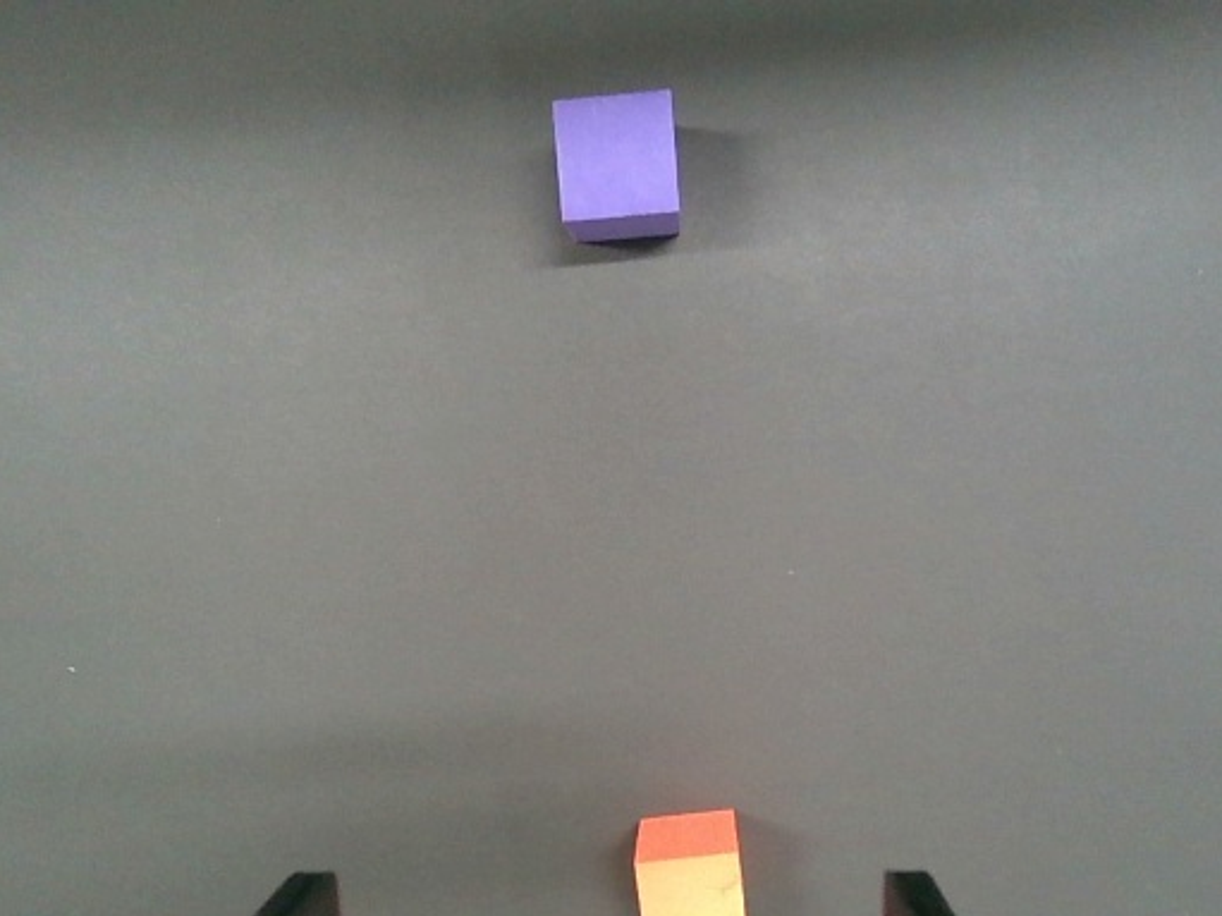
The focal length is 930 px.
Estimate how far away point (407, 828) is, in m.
0.604
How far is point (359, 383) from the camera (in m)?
0.556
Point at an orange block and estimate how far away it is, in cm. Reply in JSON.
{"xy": [689, 888], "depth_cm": 54.3}
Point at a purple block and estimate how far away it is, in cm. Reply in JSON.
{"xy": [615, 163], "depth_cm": 47.7}
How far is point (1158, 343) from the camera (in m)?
0.534
